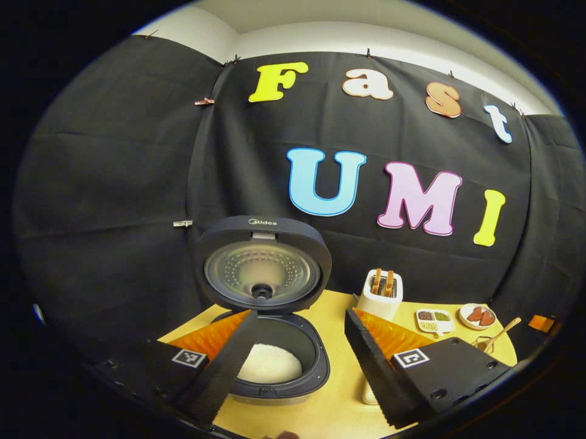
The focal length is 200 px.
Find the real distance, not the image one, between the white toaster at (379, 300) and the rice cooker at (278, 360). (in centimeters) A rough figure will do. About 32 centimeters.
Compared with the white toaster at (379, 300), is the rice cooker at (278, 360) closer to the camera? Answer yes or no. Yes.
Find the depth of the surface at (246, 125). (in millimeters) About 856 millimeters.
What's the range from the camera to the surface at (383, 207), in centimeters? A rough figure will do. About 72 centimeters.
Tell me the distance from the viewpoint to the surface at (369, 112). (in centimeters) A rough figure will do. About 68 centimeters.
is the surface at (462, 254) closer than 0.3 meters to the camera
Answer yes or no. No.
